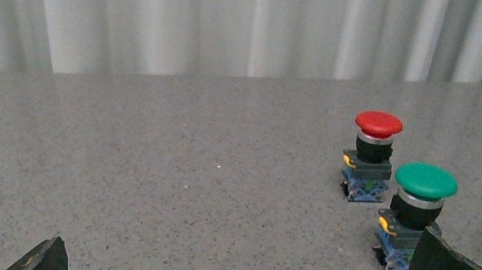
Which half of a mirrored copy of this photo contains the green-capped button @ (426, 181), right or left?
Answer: left
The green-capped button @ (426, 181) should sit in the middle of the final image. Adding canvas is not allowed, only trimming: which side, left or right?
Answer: left
